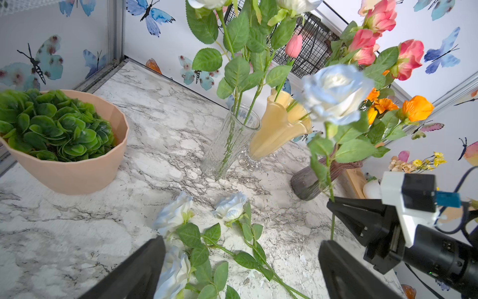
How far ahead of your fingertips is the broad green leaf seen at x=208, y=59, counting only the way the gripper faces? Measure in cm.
23.6 cm
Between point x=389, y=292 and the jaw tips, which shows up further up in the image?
the jaw tips
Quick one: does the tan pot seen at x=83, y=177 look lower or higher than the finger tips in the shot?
higher
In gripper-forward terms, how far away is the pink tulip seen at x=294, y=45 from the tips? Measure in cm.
37.7 cm
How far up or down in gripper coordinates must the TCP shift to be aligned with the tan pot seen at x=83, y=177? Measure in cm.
5.9 cm down
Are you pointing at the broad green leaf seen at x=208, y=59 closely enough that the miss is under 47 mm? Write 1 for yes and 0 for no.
0
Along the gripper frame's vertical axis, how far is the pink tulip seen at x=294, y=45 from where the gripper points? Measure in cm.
11.9 cm up
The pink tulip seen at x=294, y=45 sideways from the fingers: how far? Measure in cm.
12.1 cm to the right
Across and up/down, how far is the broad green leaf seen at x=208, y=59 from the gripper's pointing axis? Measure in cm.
5.2 cm to the left, 9.1 cm up
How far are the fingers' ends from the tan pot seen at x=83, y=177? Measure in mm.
291 mm
